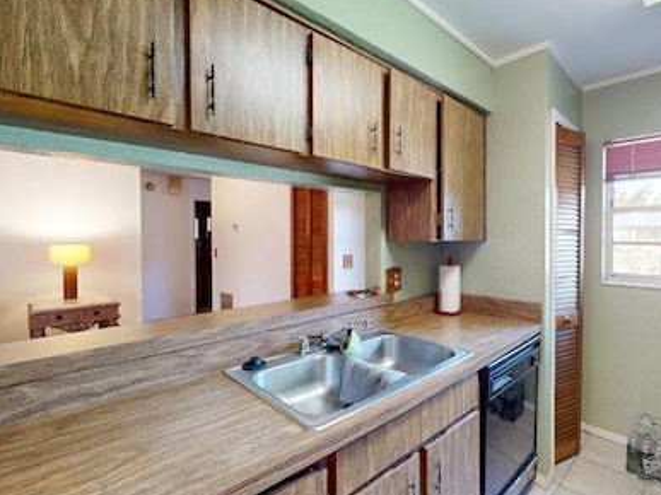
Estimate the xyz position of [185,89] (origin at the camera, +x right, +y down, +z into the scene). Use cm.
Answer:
(-39, -45, 109)

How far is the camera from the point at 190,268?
558 cm

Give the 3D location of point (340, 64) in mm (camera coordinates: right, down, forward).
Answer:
(56, -722, 1430)

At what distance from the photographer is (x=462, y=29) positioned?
1.79m

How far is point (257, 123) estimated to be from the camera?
1.21 m

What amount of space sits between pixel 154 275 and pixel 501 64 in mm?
4812

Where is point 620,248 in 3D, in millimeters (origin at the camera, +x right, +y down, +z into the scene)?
(1931, 4, 2166)

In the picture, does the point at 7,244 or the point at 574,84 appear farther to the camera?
the point at 7,244

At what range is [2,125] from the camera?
1.11 m

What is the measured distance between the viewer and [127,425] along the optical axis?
104 centimetres

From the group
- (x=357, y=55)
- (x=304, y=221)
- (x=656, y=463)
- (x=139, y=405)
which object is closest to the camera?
(x=139, y=405)

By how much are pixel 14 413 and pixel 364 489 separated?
36.4 inches

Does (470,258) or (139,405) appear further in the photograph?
(470,258)

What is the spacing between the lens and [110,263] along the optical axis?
154 inches

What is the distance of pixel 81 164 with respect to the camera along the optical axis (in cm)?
371

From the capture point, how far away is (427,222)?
184cm

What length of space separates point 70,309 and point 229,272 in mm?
1535

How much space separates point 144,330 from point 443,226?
4.50 ft

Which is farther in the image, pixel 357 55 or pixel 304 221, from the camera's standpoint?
pixel 304 221

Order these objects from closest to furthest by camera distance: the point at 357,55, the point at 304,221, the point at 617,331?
1. the point at 357,55
2. the point at 617,331
3. the point at 304,221

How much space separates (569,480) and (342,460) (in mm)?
1798

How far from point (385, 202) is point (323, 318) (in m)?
0.76

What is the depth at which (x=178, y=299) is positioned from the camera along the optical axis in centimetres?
548
